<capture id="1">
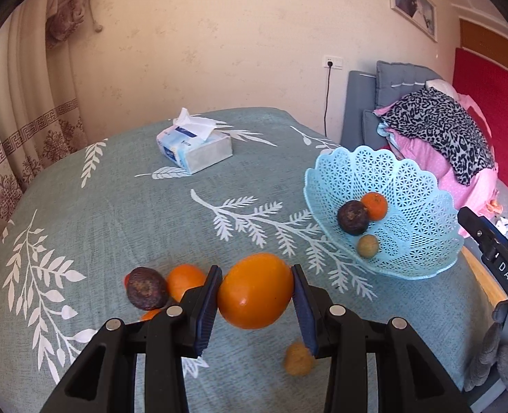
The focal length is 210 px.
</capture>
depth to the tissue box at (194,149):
31.5 cm
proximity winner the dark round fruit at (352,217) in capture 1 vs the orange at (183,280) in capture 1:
the orange
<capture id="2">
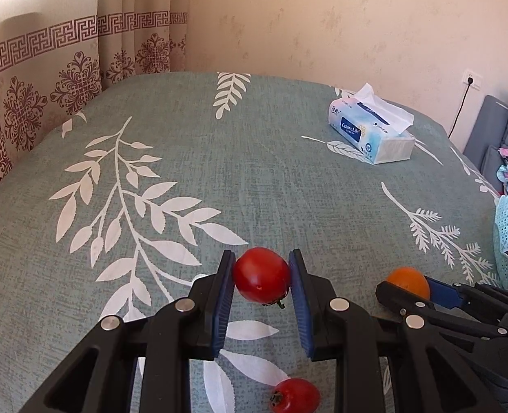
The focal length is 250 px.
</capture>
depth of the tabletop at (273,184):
26.8 cm
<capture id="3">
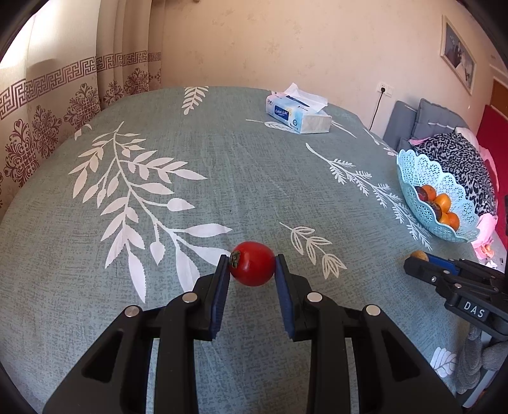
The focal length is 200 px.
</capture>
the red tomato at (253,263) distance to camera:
10.9 cm
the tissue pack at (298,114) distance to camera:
33.4 cm
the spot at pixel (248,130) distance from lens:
32.6 cm
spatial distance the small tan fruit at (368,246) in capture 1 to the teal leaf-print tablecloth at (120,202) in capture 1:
34.4 cm
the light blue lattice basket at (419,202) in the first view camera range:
24.0 cm
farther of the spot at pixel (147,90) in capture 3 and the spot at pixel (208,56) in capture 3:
the spot at pixel (208,56) in capture 3
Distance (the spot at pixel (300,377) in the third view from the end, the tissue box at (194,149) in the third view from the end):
32.3 cm
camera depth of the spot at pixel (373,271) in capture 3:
16.1 cm
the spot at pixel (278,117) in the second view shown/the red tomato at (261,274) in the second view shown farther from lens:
the spot at pixel (278,117) in the second view shown
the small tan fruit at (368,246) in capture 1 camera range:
20.2 cm
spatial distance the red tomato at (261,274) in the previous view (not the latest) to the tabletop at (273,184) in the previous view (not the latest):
16.7 cm
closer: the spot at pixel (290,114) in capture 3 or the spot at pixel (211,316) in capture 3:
the spot at pixel (211,316) in capture 3
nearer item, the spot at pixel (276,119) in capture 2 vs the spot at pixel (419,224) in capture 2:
the spot at pixel (419,224) in capture 2
